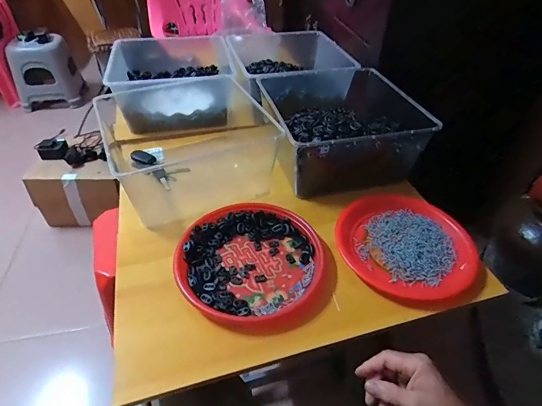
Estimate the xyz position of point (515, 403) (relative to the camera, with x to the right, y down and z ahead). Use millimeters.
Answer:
(744, 608, 1076)

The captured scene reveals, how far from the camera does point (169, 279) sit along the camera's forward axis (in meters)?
0.564

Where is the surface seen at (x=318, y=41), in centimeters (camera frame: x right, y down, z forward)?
(14.5, -49.4, 108.8)

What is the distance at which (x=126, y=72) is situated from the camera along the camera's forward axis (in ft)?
3.324

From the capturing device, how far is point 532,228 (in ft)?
3.155

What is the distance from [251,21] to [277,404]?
3.902 feet

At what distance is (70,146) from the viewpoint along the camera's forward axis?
128.1cm

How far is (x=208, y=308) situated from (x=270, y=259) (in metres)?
0.140

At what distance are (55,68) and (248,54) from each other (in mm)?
1266

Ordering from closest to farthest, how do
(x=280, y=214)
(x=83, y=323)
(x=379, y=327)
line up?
(x=379, y=327) → (x=280, y=214) → (x=83, y=323)

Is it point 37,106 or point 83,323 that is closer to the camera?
point 83,323

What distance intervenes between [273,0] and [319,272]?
1582mm

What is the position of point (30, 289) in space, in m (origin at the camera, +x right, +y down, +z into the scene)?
(-0.807, 0.291, 1.187)

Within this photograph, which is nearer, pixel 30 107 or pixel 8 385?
pixel 8 385

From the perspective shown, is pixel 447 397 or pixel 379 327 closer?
pixel 447 397

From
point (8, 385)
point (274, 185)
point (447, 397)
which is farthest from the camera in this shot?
point (8, 385)

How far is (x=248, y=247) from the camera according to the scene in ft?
2.035

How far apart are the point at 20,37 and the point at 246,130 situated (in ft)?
5.653

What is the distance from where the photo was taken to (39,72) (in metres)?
1.902

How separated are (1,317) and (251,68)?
1.107 metres

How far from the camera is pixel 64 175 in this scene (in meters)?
1.185

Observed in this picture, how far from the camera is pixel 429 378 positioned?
387 mm

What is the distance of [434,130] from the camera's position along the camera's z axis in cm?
65.6
